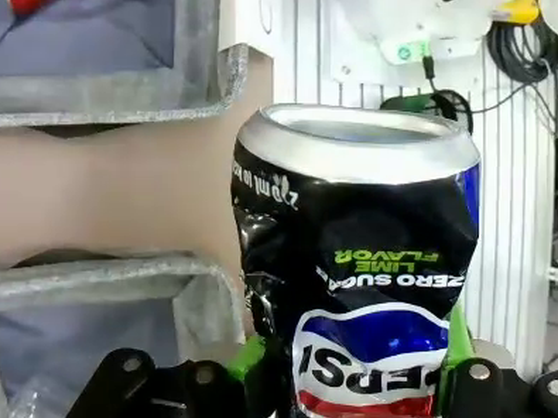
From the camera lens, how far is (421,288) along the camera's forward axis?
0.10 metres

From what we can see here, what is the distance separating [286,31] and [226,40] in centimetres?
25.0

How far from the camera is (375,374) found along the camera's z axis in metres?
0.11

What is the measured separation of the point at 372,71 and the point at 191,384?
0.57 meters

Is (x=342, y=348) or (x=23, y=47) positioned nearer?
(x=342, y=348)

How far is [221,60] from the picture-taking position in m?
0.36

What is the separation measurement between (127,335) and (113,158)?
14.4cm

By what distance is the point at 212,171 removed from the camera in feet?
1.40

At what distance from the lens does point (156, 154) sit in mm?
407

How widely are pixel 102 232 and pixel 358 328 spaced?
0.33m

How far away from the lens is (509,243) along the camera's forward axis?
745 mm

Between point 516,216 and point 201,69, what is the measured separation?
570mm

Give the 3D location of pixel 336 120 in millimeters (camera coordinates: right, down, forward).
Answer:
(13, -21, 119)

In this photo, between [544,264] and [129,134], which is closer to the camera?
[129,134]

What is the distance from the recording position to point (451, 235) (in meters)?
0.10

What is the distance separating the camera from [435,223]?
0.10 metres

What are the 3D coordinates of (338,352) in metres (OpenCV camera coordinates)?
(0.013, 0.032, 0.110)

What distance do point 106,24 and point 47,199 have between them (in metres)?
0.14

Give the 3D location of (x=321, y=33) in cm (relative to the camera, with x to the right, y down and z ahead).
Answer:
(4.9, -21.2, 59.2)

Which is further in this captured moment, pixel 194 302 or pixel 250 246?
pixel 194 302

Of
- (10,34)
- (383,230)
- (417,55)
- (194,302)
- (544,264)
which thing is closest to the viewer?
(383,230)

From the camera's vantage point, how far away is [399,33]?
56.3 cm

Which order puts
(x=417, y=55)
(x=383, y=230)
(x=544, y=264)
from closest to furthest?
(x=383, y=230), (x=417, y=55), (x=544, y=264)
